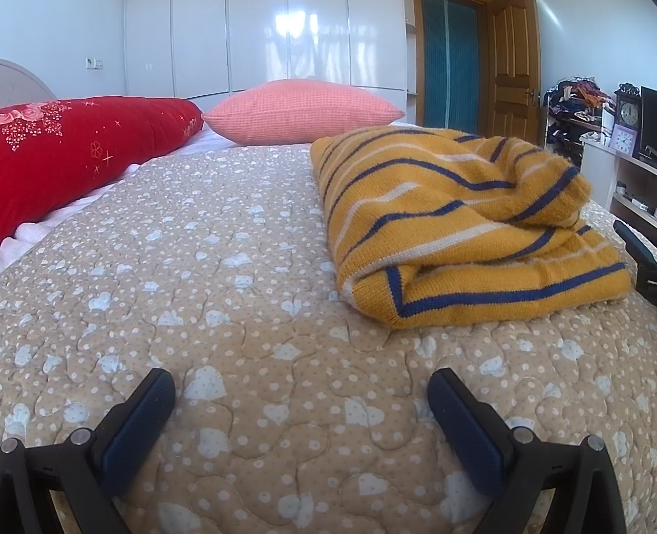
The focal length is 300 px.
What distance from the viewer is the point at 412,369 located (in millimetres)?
120

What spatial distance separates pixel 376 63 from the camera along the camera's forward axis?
5.843 feet

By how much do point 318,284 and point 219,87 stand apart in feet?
7.063

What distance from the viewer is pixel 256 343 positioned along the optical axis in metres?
0.132

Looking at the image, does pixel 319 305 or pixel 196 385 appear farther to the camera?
pixel 319 305

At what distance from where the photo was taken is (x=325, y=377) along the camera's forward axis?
0.384 ft

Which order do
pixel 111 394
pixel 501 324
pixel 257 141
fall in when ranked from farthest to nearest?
pixel 257 141 → pixel 501 324 → pixel 111 394

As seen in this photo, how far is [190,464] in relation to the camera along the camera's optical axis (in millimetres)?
79

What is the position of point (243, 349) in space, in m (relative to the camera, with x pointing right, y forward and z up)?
(-0.038, 0.129, -0.037)

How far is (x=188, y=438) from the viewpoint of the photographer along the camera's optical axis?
0.088m

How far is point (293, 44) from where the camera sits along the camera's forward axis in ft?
5.397

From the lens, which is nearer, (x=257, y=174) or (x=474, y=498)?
(x=474, y=498)

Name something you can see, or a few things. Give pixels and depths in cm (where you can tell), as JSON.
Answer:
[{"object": "wooden door", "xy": [511, 58]}, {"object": "red embroidered bolster", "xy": [22, 176]}, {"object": "beige quilted bed", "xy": [218, 298], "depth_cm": 16.0}, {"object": "pink pillow", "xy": [306, 110], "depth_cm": 55.3}]

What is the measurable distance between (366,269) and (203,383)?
0.086 metres

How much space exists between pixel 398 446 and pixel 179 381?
9.1 cm

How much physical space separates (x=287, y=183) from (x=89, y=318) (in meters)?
0.269

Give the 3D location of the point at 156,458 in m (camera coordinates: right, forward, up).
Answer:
(-0.060, 0.079, -0.068)

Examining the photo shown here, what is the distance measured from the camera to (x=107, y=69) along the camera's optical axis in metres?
1.295
